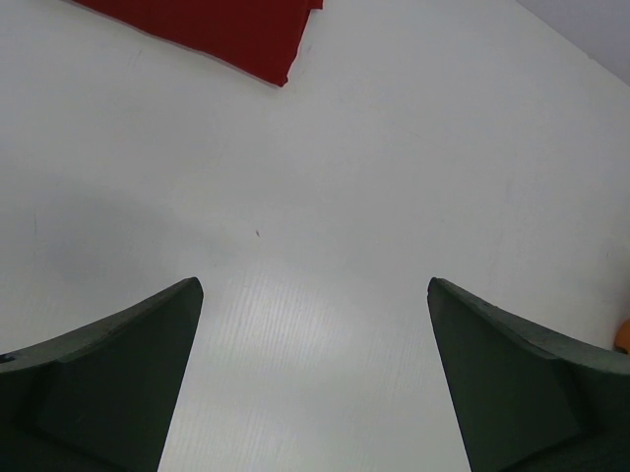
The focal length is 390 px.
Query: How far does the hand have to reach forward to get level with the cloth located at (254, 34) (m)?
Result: 0.298 m
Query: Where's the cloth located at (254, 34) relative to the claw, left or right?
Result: left
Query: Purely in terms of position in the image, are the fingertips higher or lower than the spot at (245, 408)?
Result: higher
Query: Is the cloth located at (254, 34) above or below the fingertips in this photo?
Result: above
